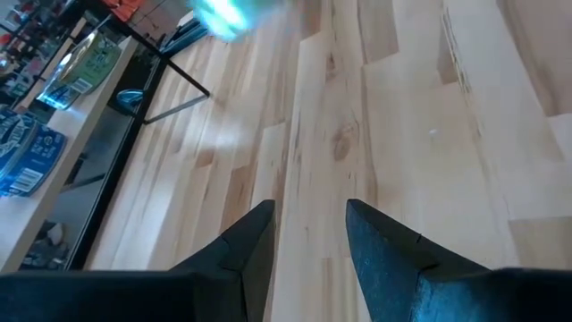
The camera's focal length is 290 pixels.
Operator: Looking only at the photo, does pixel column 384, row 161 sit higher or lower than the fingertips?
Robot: higher
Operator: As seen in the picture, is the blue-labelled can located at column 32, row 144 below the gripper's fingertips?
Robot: no
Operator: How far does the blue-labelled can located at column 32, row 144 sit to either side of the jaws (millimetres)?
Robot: left: 287 mm
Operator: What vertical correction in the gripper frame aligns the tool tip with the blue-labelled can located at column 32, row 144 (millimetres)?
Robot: down: 31 mm
